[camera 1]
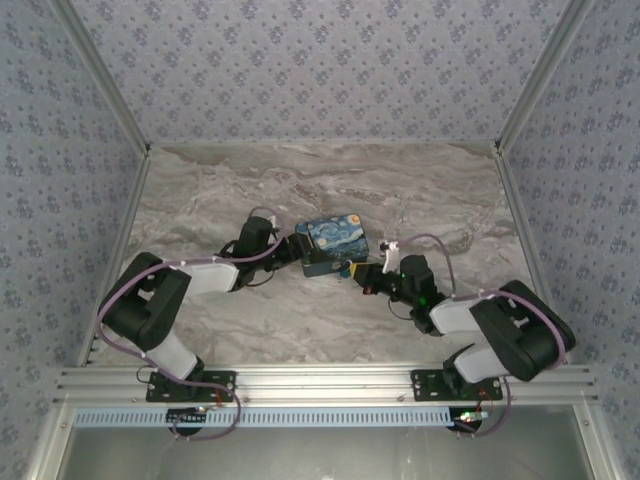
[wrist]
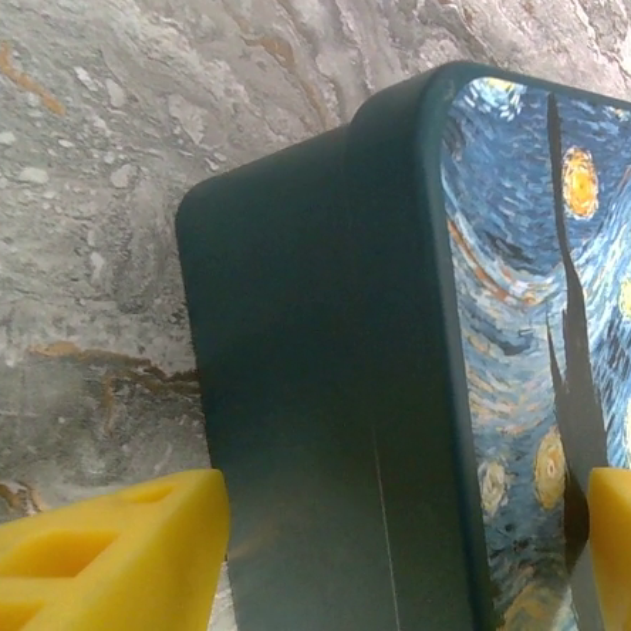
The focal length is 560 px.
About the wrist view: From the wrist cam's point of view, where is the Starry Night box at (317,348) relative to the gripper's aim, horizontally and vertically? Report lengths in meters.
Left by 0.013 m, up by 0.025 m.
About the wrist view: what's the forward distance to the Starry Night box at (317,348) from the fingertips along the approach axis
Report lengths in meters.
Approximately 0.006 m.
